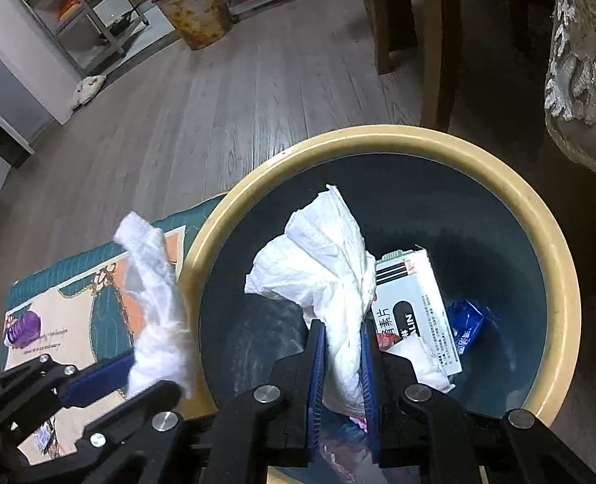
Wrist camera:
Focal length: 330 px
[request] farther from camera: the thin white tissue at (331, 255) than the carton at (417, 298)? (Y/N)
[reply] N
[request] what depth is the blue wrapper at (465, 325) at
[reply] 29.3 cm from the camera.
[request] Need to know if the spot at (214, 427) is further from the camera than the spot at (205, 217). (Y/N)
[reply] N
[request] depth from camera for the spot at (572, 72)
[reply] Its depth is about 11.1 cm.
[request] Could you estimate how far the spot at (369, 142) is from the camera?
[reply] 22.7 cm or so.
